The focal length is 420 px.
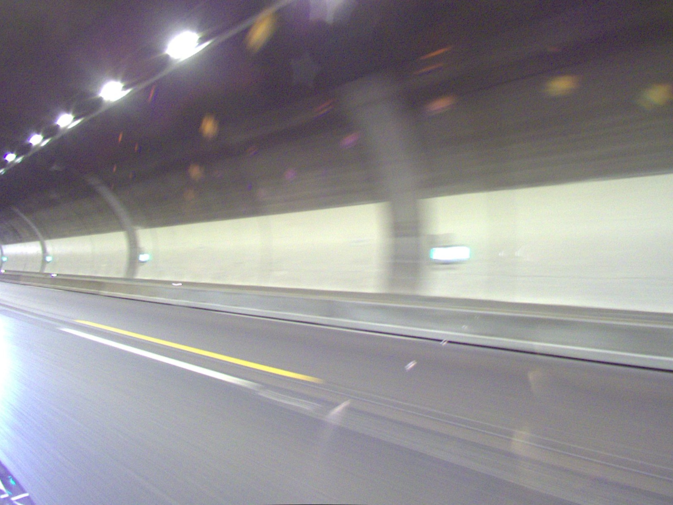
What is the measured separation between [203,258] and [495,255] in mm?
14366

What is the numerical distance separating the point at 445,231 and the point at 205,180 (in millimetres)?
11229

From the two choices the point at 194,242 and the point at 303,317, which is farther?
the point at 194,242

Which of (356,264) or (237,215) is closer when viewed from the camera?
(356,264)

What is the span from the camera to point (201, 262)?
2114cm

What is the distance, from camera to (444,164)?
478 inches

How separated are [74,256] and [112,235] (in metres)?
8.35

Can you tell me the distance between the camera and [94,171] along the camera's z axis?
22895 millimetres

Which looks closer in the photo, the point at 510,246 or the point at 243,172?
the point at 510,246

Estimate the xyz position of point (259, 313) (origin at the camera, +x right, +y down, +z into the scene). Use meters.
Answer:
(-1.84, 1.41, 9.93)

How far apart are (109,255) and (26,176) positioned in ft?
24.5

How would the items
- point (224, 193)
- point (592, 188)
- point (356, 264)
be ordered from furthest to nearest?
point (224, 193) → point (356, 264) → point (592, 188)

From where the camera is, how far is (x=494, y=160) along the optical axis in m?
11.3

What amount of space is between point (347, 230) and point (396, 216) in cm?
208

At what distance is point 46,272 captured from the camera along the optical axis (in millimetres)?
37671

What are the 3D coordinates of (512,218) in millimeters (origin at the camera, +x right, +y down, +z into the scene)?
(4749, -902, 11554)

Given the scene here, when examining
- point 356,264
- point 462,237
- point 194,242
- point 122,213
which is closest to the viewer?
point 462,237

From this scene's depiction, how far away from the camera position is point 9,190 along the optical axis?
31.9 m

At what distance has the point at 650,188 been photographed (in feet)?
31.7

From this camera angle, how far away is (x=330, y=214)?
50.7ft

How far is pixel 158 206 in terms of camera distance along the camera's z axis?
22.4 meters

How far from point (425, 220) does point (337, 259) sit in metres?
3.71

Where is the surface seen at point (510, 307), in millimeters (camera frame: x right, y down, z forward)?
(4501, 1385, 11096)
